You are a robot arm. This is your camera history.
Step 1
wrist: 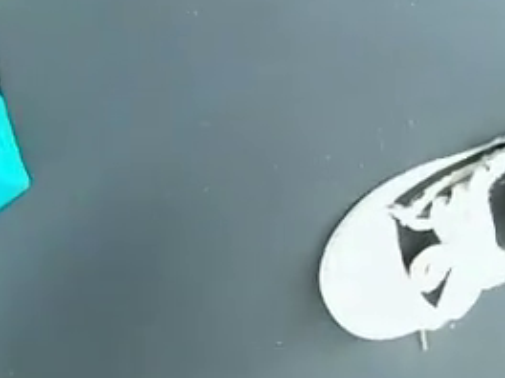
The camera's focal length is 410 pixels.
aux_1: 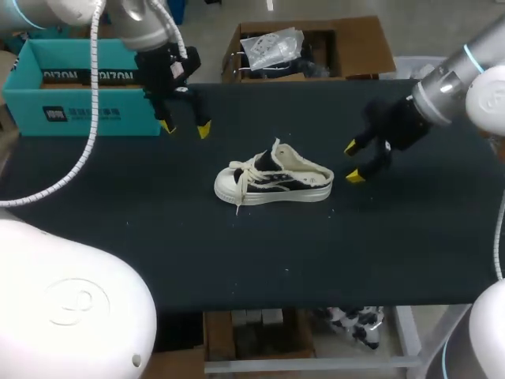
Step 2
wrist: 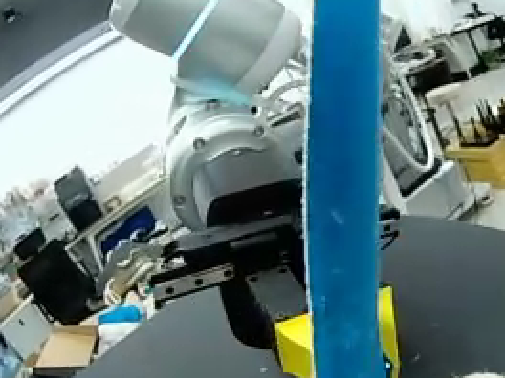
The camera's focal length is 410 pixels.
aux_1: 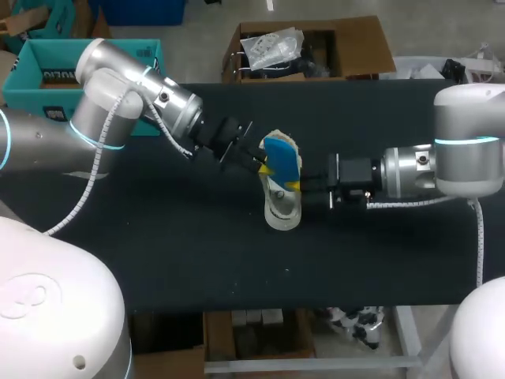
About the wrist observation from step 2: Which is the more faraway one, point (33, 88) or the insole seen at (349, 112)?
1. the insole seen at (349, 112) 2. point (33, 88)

2

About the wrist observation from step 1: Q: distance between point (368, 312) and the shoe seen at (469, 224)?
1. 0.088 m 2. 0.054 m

1

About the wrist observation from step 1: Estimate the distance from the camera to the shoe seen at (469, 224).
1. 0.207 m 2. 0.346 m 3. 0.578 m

1

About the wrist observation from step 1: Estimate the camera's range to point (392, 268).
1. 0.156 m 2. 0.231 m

2

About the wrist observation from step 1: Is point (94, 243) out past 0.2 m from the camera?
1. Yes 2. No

1

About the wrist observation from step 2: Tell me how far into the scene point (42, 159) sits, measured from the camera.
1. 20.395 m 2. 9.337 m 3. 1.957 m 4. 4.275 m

4

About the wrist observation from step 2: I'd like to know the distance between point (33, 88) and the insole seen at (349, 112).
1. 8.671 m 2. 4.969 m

2

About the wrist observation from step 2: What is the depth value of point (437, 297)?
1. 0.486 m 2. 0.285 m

2

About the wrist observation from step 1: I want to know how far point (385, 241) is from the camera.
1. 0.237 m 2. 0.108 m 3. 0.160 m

1

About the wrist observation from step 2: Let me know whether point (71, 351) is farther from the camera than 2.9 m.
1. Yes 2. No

2

